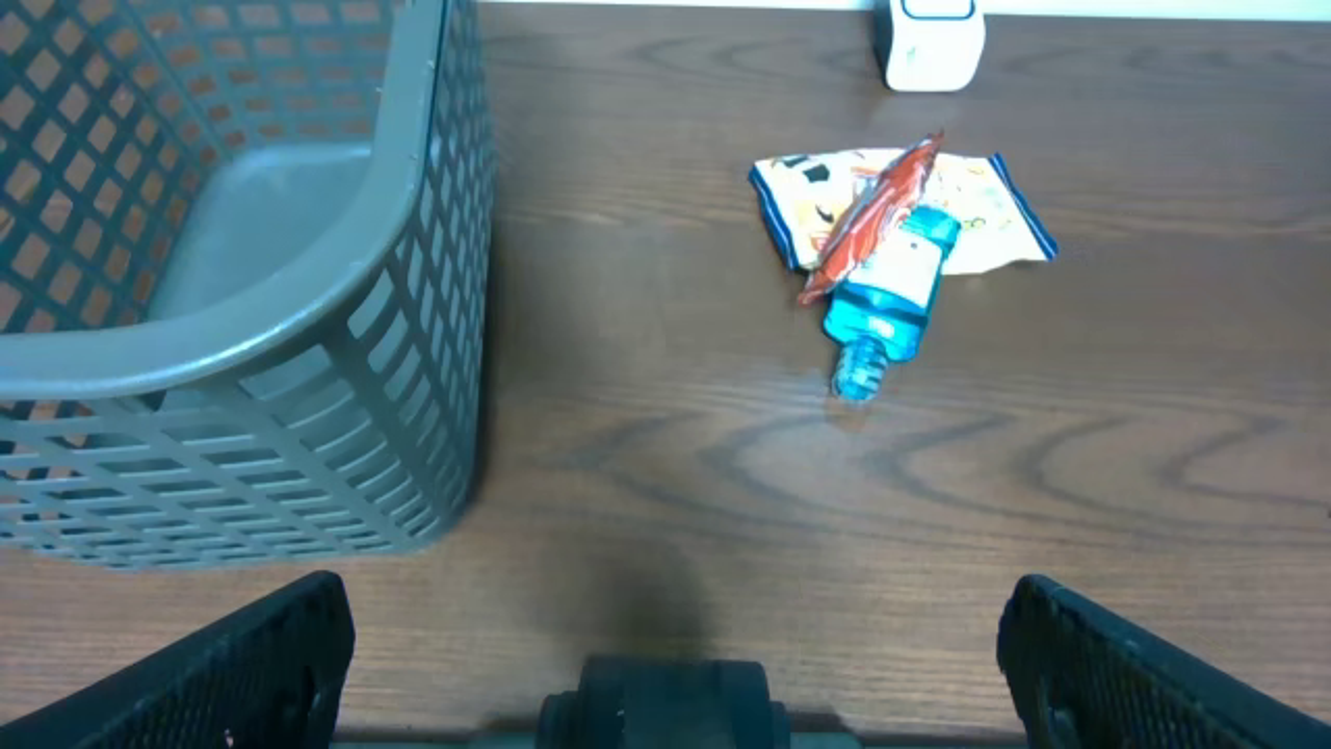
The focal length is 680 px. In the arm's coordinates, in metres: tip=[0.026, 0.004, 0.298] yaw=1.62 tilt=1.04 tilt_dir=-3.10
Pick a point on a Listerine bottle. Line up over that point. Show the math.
Listerine bottle: pixel (876, 323)
Where the gripper would land: (654, 732)
Gap right in the picture: about 0.150 m
Gap up in the picture: about 0.268 m
Picture right, in the arm's axes = (cos(yaw), sin(yaw)) = (cos(1.62), sin(1.62)) = (-0.049, 0.999)
Picture up, in the arm's axes = (-sin(yaw), cos(yaw)) = (-0.999, -0.049)
Move = gap right * picture right + gap up * picture up = 0.150 * (-0.049, 0.999) + 0.268 * (-0.999, -0.049) = (-0.275, 0.137) m
Target = tip + move = (0.026, 0.004) + (-0.275, 0.137) = (-0.249, 0.141) m
Distance to move = sqrt((-0.275)^2 + 0.137^2) = 0.307 m
Lined up before the move (within 0.02 m)? 0.307 >= 0.02, so no
